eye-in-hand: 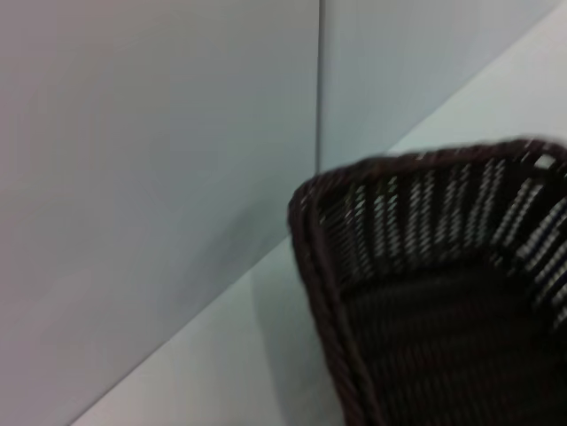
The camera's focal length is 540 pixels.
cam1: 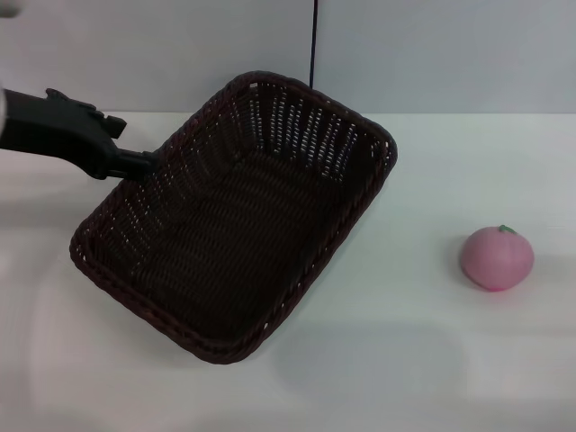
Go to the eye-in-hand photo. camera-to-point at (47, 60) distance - 21 centimeters.
